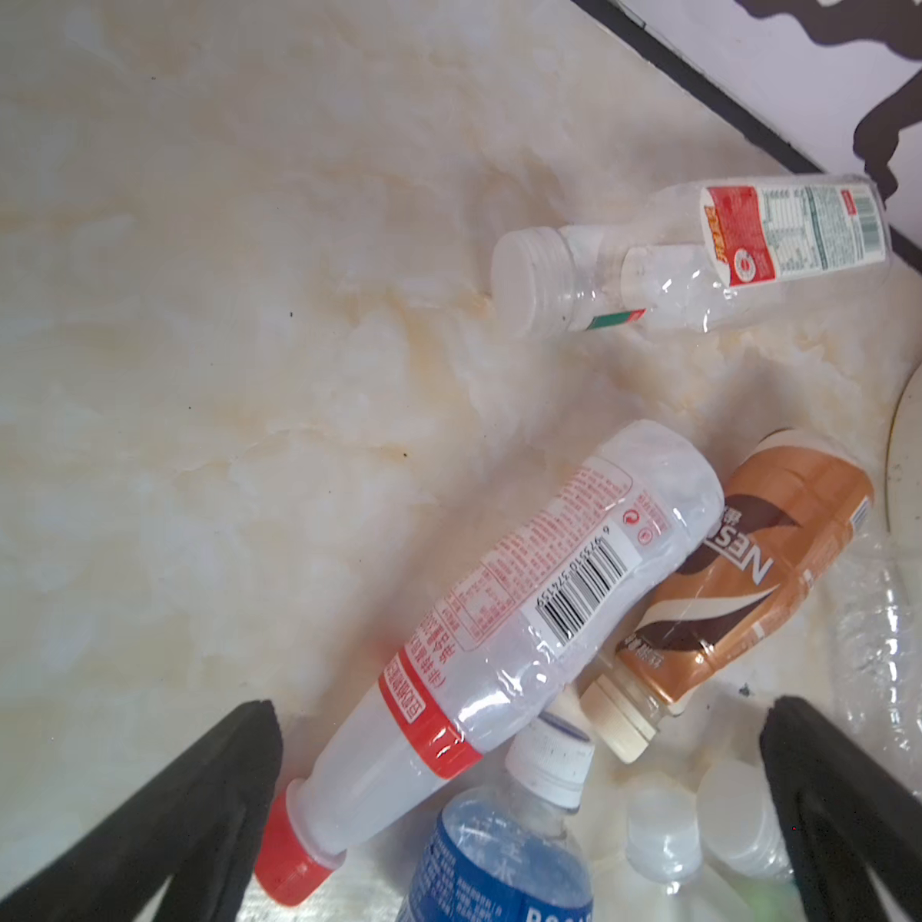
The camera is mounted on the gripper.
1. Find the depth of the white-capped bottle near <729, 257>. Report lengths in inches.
It's about 8.5 inches away.
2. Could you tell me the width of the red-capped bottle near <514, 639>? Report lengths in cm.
I'd put it at 5.2 centimetres.
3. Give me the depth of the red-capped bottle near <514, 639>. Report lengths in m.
I'd estimate 0.178 metres.
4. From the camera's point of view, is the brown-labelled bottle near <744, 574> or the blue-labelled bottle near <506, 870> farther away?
The brown-labelled bottle sits farther back.
